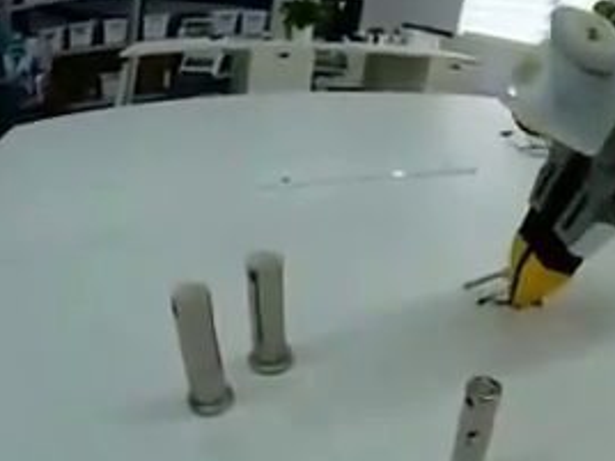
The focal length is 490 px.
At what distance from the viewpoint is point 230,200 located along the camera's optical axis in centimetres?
49.8

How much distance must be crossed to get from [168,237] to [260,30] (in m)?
5.068

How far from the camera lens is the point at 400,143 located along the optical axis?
72.6 centimetres

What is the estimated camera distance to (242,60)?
10.602ft

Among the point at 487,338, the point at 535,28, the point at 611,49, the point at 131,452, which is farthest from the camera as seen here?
the point at 535,28

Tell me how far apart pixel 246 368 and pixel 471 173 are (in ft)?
1.458

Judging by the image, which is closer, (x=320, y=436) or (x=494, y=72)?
(x=320, y=436)

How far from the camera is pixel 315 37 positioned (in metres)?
3.482

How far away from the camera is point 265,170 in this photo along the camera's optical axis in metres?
0.583

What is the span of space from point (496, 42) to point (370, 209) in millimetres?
3667

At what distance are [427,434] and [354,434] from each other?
0.120 feet

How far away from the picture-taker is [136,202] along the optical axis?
494mm

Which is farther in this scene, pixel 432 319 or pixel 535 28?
pixel 535 28

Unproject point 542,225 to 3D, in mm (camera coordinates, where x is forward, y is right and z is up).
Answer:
(292, 153, 5)

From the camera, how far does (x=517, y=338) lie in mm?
286

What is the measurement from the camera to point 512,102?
0.245 m

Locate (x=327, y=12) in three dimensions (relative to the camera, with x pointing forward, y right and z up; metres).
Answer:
(3.265, 0.022, 1.538)

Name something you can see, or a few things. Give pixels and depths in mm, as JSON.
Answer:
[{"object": "single", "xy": [471, 441], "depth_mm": 166}]
